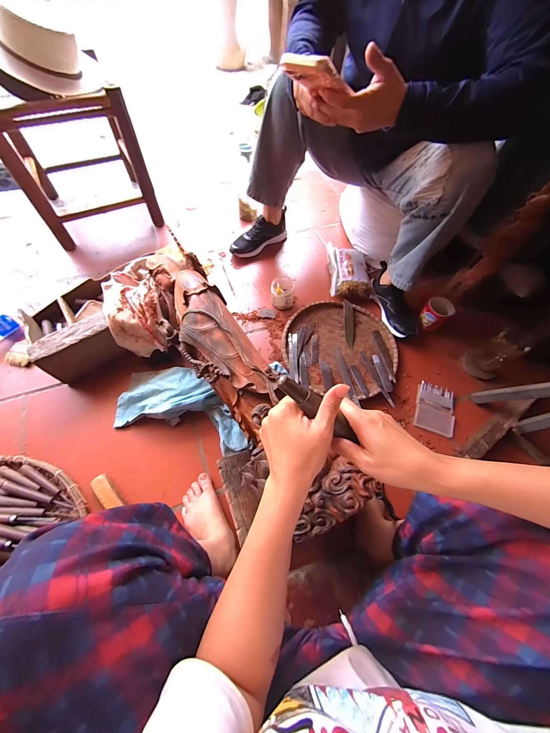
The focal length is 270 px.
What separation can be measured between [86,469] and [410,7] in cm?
116.3

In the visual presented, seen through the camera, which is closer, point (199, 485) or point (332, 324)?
point (199, 485)

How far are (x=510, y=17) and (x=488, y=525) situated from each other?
794 millimetres

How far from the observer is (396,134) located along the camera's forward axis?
1.664 feet

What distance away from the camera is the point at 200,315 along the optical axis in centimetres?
57.6

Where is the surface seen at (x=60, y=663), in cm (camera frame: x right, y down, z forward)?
(-15.8, 21.8, 20.1)

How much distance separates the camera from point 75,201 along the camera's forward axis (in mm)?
1122

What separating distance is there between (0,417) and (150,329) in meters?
0.453

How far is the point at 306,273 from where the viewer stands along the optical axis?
0.986 metres

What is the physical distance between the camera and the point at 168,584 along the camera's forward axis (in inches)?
11.19

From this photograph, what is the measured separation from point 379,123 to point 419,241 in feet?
0.870

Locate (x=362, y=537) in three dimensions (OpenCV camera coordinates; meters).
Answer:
(0.182, 0.352, 0.571)

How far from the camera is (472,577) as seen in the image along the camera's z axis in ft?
1.027

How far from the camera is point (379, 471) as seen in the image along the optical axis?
0.284 m

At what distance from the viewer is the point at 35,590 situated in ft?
0.691

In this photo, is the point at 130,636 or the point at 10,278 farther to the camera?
the point at 10,278

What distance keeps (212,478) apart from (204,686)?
0.428 meters

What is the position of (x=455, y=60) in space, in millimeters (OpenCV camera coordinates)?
(350, -594, 527)

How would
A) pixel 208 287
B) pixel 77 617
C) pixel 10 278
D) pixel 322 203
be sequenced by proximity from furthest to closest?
pixel 322 203 → pixel 10 278 → pixel 208 287 → pixel 77 617

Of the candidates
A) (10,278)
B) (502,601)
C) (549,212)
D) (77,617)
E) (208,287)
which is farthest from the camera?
(10,278)

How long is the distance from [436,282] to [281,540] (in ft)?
3.069

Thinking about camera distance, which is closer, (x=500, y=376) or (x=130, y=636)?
(x=130, y=636)

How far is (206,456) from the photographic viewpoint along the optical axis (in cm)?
67.6
